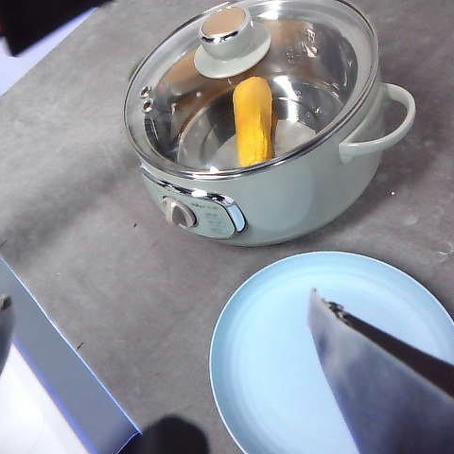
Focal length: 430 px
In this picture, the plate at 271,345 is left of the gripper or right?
right
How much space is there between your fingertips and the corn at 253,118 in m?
Estimated at 0.352 m.
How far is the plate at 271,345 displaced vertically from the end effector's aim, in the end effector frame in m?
A correction of 0.174 m down.
